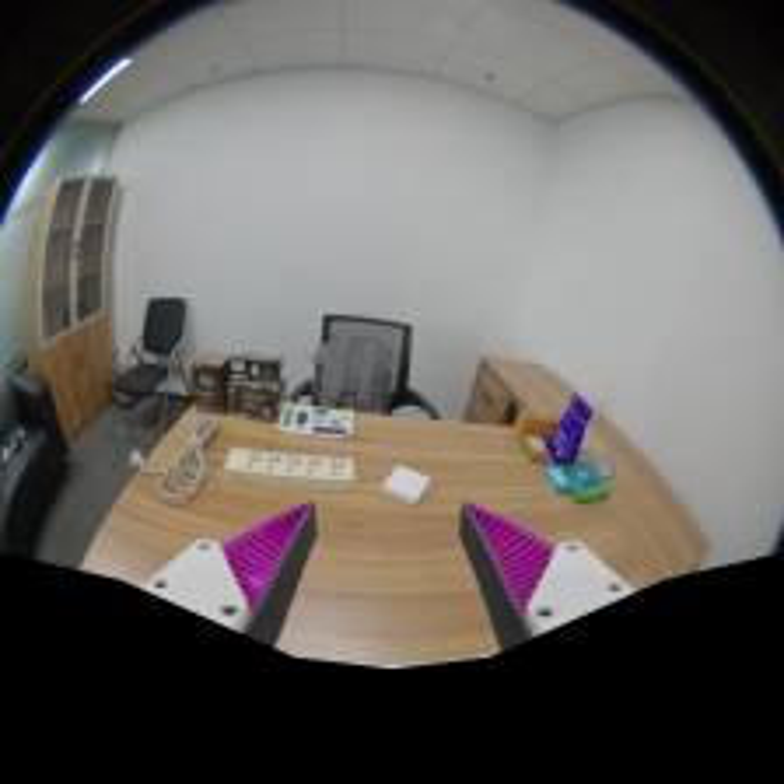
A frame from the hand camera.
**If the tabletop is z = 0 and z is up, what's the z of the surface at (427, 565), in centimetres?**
Around 0.0 cm.

